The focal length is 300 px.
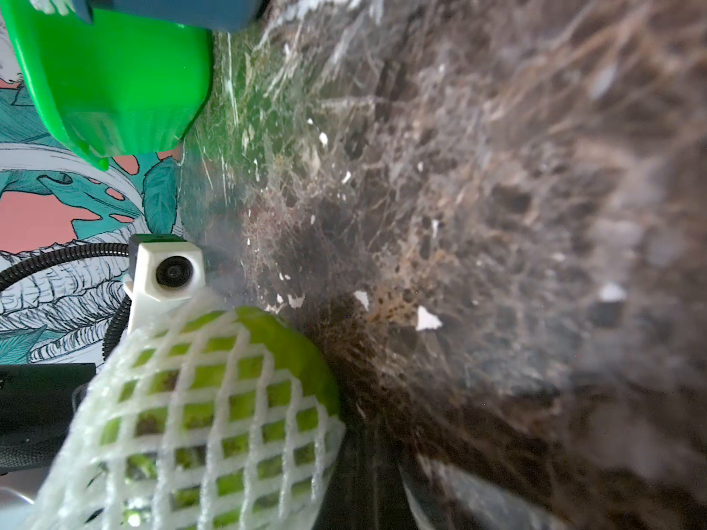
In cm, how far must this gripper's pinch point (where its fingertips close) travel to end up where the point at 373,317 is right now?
3.7

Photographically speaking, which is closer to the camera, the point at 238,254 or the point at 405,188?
the point at 405,188

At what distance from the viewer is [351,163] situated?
95 millimetres

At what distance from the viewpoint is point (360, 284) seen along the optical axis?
0.323 ft

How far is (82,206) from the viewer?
552 mm

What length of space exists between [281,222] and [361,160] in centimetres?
7.2

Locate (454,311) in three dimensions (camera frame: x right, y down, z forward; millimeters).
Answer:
(23, 10, 68)

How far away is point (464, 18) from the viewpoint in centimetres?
5.9

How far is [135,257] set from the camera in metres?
0.180

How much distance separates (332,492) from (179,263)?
169mm

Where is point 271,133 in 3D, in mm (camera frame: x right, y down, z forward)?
(-40, -60, 148)

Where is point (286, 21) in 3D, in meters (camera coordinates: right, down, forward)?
(-0.026, -0.090, 0.121)

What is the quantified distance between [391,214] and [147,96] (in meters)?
0.224

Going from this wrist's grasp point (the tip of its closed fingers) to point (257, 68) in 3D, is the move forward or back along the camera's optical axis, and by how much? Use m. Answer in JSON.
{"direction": "forward", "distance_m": 0.060}

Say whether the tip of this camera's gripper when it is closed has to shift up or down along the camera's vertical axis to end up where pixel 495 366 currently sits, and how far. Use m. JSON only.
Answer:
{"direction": "up", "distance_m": 0.033}

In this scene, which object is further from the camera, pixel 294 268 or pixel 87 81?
pixel 87 81

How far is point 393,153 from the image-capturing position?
79 millimetres

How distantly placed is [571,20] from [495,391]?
6.1cm

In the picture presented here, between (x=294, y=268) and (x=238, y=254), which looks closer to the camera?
(x=294, y=268)

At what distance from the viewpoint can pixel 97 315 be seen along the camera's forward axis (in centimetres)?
57.5

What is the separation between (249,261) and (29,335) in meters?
0.593

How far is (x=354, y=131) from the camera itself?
0.092 m

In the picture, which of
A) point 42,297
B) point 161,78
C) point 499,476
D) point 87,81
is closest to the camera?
point 499,476

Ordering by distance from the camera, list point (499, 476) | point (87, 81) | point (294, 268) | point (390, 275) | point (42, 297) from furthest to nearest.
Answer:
1. point (42, 297)
2. point (87, 81)
3. point (294, 268)
4. point (390, 275)
5. point (499, 476)

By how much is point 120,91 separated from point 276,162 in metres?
0.139

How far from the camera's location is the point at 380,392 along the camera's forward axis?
9.6 cm

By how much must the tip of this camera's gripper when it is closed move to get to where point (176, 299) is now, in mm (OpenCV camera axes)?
(-113, -33, 93)
